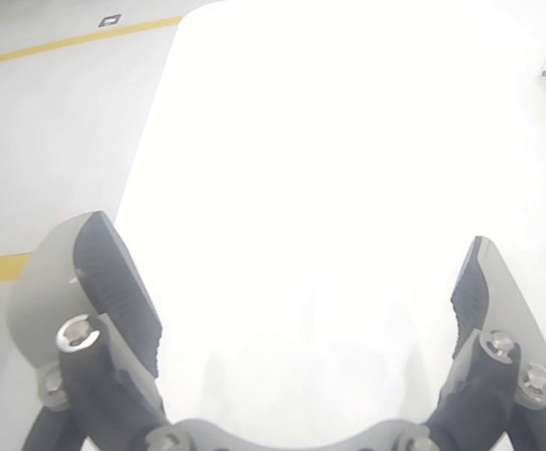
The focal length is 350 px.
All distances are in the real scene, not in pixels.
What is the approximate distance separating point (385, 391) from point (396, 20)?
0.396 m

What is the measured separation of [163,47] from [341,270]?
1.981m

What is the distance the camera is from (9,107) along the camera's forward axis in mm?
1843

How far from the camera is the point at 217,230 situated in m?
0.273

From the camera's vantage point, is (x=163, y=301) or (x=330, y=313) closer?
(x=330, y=313)

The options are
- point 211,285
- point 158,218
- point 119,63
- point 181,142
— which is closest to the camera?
point 211,285

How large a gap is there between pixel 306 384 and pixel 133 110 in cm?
165.8

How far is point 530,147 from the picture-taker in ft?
0.850

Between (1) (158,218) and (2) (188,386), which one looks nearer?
(2) (188,386)

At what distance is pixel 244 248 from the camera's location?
10.21 inches

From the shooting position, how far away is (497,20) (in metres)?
0.359

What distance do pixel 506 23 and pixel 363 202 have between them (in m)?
0.292

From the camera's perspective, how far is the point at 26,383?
1.027 meters

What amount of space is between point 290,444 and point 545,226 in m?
0.214

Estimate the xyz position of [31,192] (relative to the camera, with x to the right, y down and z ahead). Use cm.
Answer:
(-96.9, -13.2, 144.6)

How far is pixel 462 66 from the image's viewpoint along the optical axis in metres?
0.327

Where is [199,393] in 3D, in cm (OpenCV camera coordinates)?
(-4.3, 9.9, 20.9)

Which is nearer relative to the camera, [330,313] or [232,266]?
[330,313]

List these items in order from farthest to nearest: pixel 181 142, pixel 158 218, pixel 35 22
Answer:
pixel 35 22 → pixel 181 142 → pixel 158 218

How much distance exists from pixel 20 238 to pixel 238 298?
1411 millimetres

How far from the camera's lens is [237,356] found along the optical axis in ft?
0.711

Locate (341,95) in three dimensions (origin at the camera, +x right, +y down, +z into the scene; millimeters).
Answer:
(67, -126, 335)

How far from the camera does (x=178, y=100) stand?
0.378m
